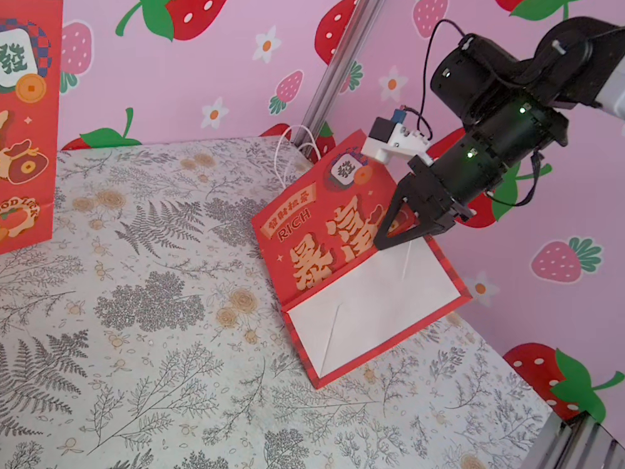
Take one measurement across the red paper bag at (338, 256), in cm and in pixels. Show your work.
Actual size ≈ 24.8 cm
Edge pixels: (293, 184), (395, 345)
Size in pixels = √((395 − 293)² + (345 − 184)²) = 191 px
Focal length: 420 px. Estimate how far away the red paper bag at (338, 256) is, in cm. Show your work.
Depth = focal length × actual size ÷ size in pixels = 420 × 24.8 ÷ 191 = 54.5 cm
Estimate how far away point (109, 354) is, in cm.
44.3
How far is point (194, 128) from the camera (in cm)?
77.2
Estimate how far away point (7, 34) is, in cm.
31.7
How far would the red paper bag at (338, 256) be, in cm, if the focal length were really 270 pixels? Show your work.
Depth = focal length × actual size ÷ size in pixels = 270 × 24.8 ÷ 191 = 35.1 cm
